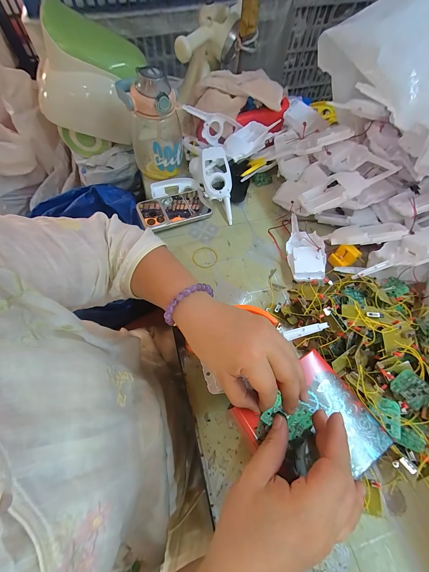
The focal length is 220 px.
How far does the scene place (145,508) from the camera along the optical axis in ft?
0.837

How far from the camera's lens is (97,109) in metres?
0.579

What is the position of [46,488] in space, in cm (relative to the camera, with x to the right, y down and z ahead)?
(-12.8, 15.5, 15.6)

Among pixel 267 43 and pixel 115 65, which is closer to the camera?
pixel 115 65

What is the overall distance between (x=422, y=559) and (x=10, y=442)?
42.5cm

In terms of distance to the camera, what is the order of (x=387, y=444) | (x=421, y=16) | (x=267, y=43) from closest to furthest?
(x=387, y=444)
(x=421, y=16)
(x=267, y=43)

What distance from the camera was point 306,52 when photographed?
3.200 feet

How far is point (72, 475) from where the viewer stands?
0.566 feet

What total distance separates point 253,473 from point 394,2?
1.811 feet

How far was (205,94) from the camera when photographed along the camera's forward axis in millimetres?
487

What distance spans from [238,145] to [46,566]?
63.4cm

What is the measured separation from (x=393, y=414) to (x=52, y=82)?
926 millimetres

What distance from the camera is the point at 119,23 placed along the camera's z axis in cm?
69.7

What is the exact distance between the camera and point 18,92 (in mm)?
909

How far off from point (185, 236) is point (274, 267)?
0.621 feet

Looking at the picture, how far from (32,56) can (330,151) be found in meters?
1.626

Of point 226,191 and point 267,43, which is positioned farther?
point 267,43

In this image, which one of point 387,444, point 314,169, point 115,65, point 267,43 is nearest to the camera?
point 387,444

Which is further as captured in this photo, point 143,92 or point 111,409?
point 143,92

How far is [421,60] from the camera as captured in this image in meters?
0.282

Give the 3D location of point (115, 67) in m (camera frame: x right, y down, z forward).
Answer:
(-0.233, -0.505, 0.535)

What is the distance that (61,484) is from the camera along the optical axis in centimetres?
16.4

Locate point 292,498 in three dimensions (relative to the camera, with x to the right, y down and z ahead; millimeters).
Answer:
(52, 142, 143)
